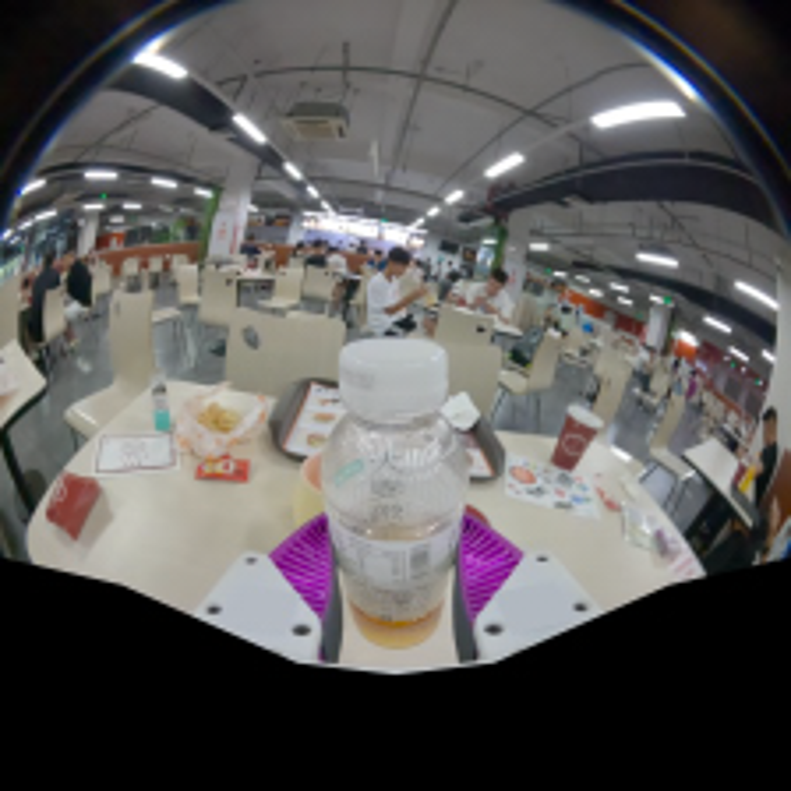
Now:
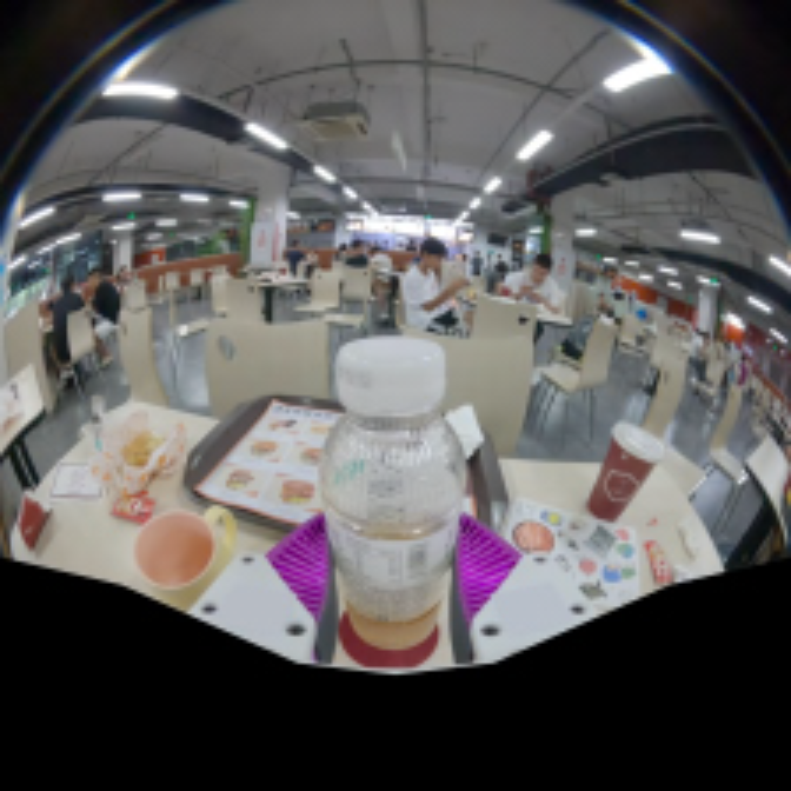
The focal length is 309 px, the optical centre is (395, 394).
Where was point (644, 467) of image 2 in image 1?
[591, 432]
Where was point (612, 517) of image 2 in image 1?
[570, 467]
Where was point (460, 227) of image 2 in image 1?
[414, 233]
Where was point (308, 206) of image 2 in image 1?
[267, 200]
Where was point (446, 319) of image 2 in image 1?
[405, 323]
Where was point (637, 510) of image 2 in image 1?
[586, 467]
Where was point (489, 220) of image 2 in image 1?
[442, 228]
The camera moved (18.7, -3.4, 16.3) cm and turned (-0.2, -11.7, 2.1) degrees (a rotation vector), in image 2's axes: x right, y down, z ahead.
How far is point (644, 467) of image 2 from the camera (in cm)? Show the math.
Same point in image 1: (591, 432)
Lens distortion: too large to triangulate
Estimated depth ~ 28.4 cm
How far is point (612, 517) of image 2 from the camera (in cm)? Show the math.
Same point in image 1: (570, 467)
Lens distortion: too large to triangulate
Estimated depth ~ 33.2 cm
